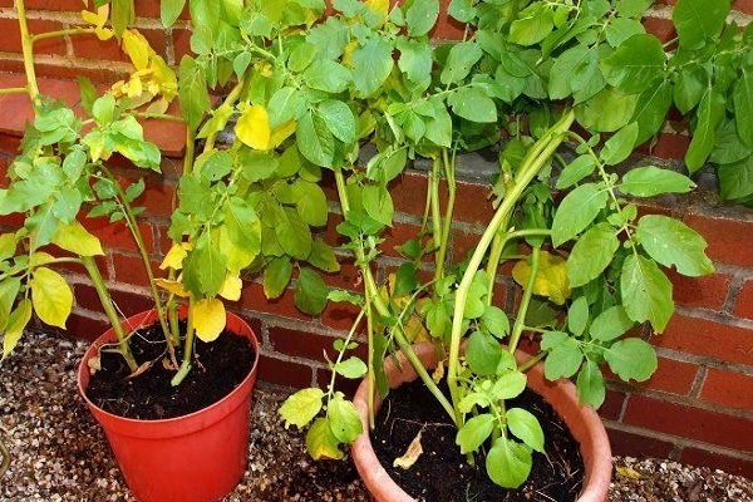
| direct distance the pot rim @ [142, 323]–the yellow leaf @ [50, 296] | 0.24 m |
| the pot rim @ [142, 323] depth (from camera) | 1.82 m |
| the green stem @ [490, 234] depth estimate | 1.52 m |
